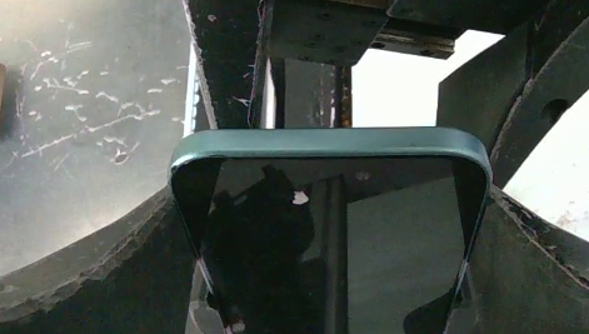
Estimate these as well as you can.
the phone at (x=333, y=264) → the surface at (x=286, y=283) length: 0.6 inches
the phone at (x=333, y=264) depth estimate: 5.4 inches
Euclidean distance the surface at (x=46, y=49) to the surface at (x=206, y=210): 18.7 inches
